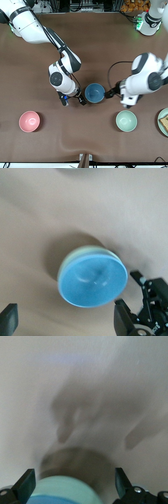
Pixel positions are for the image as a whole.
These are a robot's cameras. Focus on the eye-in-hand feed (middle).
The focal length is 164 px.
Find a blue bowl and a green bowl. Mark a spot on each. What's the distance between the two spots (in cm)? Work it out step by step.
Blue bowl: at (92, 280), depth ≈ 36.8 cm
Green bowl: at (69, 256), depth ≈ 32.9 cm
Offset in the image plane ≈ 7.6 cm
Depth offset = 36.8 − 32.9 = 3.9 cm
Straight-line distance = √(offset in the image plane² + depth offset²) = √(7.6² + 3.9²) = 8.5 cm
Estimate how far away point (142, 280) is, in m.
0.33
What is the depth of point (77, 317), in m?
0.44
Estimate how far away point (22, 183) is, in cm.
27.8
